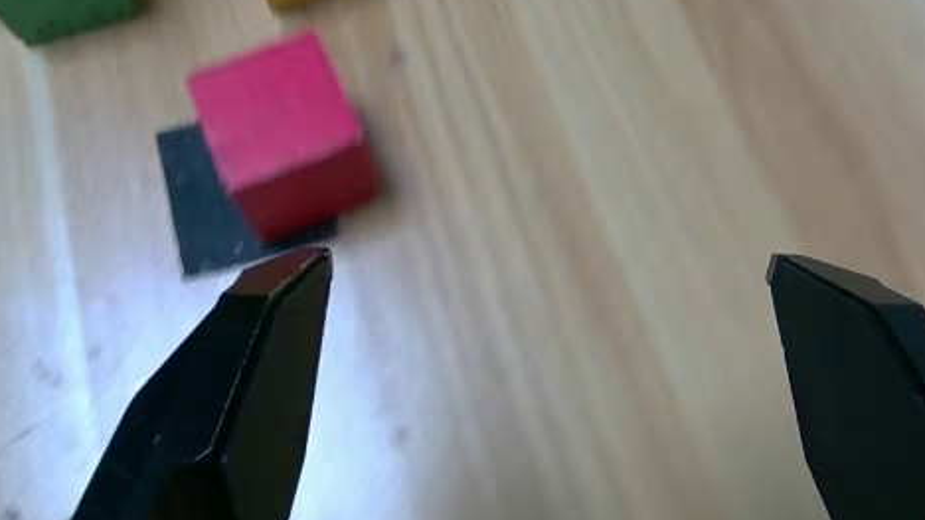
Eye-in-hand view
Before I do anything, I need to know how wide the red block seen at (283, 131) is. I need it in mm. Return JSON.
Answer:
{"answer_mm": 39}
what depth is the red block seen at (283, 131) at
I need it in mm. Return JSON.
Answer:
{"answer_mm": 211}
